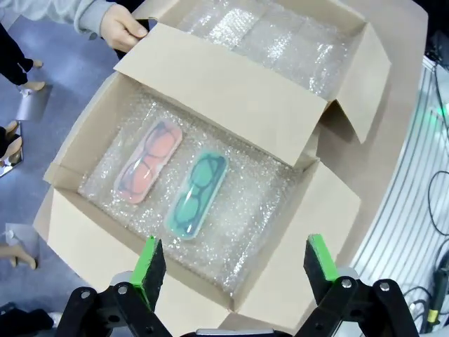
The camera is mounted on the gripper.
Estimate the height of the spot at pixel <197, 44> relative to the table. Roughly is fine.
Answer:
Approximately 0.10 m.
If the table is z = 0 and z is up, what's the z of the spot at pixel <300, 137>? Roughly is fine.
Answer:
Approximately 0.08 m.
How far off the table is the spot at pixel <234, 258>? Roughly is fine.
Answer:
Approximately 0.00 m.
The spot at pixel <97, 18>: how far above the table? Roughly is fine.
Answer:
Approximately 0.12 m.
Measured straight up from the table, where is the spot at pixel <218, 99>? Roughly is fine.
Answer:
Approximately 0.07 m.
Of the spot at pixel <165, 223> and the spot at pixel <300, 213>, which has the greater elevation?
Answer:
The spot at pixel <300, 213>.
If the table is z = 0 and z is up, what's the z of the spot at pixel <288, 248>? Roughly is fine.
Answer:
Approximately 0.10 m.
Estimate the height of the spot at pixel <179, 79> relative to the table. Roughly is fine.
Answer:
Approximately 0.07 m.
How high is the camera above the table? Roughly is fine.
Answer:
Approximately 0.45 m.
